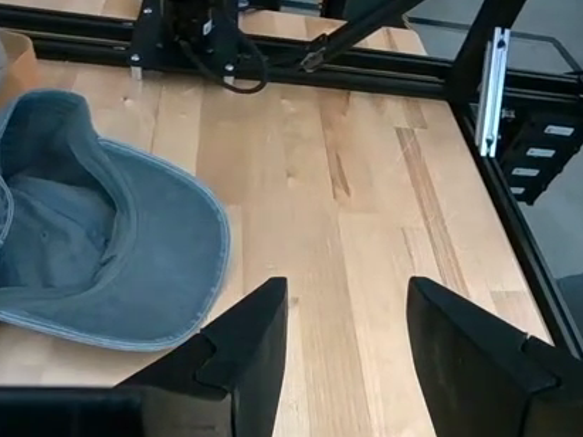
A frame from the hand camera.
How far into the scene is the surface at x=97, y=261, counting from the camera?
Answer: It's about 14.8 inches away.
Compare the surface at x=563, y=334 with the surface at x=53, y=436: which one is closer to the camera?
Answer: The surface at x=53, y=436, I think.
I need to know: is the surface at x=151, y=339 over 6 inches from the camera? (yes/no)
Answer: Yes
